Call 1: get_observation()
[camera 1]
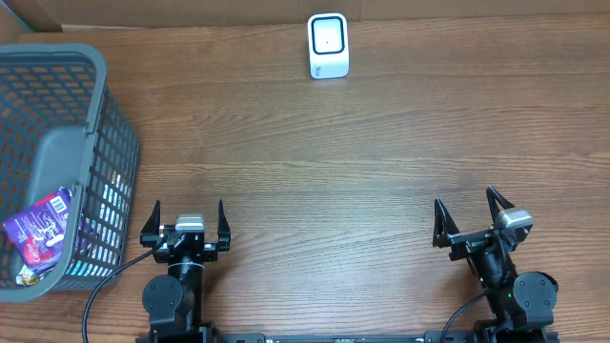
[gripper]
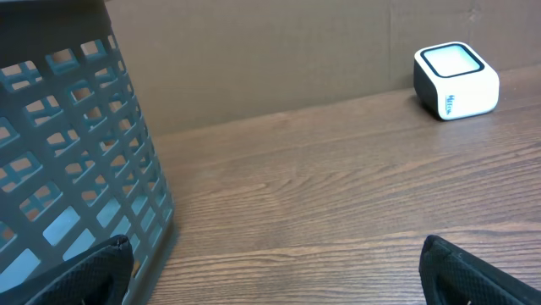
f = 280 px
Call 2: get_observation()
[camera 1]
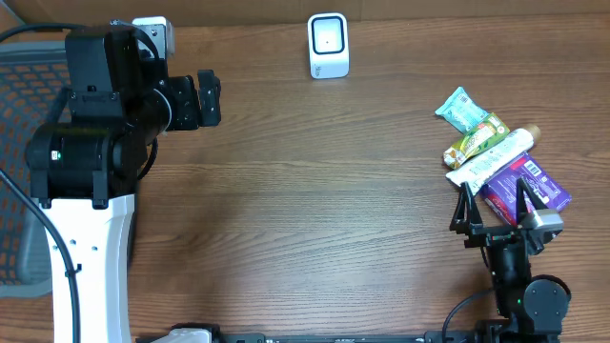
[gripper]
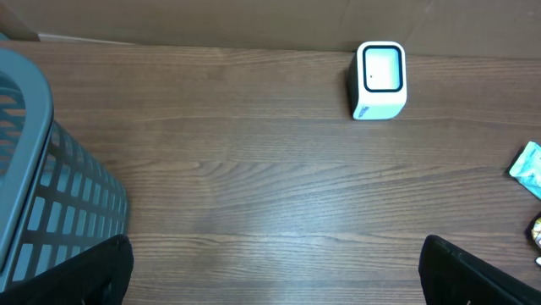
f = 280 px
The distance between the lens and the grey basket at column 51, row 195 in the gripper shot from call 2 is 24 centimeters.
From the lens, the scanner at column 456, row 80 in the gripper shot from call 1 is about 42 centimeters away.
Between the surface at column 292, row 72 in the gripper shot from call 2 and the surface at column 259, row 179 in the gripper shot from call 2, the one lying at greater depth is the surface at column 292, row 72 in the gripper shot from call 2.
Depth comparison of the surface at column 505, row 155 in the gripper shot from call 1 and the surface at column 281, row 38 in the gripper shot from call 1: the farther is the surface at column 281, row 38 in the gripper shot from call 1.
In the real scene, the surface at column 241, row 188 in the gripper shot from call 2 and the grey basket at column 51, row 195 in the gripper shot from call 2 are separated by 28 centimeters, point to point.
